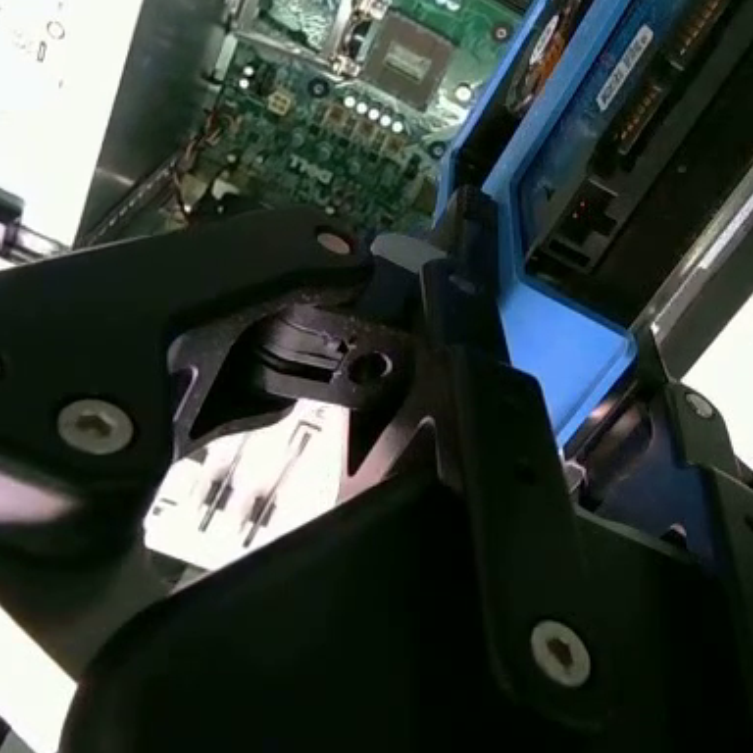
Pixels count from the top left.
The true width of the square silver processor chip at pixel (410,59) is 1.6 inches.
